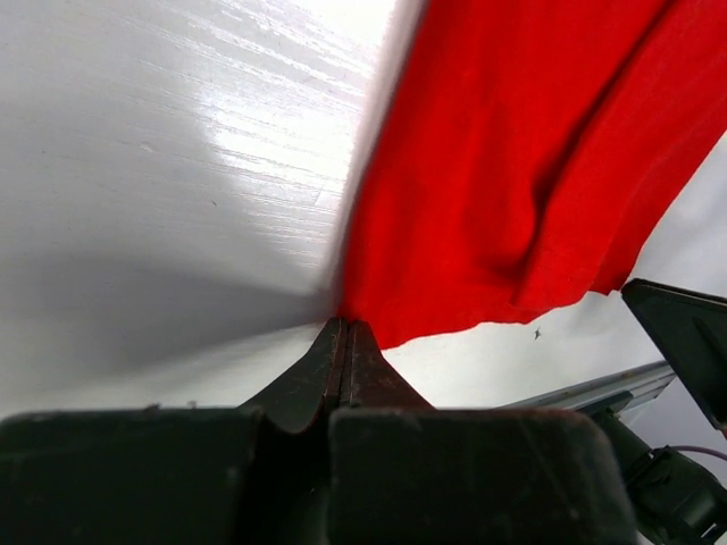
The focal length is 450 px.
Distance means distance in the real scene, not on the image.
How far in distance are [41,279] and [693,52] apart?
227 millimetres

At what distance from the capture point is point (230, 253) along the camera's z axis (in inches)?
4.58

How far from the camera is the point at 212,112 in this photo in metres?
0.093

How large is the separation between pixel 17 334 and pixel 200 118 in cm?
6.3

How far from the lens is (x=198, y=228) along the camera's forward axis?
107 millimetres

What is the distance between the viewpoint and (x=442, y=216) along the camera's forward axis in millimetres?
148

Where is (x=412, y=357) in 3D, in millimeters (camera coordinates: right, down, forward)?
(21, 36, 204)

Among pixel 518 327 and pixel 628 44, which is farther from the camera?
pixel 518 327

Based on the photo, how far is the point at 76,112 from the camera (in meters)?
0.080

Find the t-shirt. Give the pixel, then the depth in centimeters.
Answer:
(511, 170), 15.1 centimeters

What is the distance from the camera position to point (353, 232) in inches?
5.30

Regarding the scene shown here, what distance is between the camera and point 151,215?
99mm

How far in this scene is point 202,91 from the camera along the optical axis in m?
0.089

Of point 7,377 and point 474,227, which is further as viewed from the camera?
point 474,227

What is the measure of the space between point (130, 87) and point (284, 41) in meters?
0.032

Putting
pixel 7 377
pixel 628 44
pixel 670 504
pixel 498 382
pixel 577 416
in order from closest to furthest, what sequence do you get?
pixel 577 416 < pixel 7 377 < pixel 628 44 < pixel 498 382 < pixel 670 504

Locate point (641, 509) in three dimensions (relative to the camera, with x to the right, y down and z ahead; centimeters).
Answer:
(27.2, 22.8, 43.5)

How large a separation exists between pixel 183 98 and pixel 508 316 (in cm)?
18.1
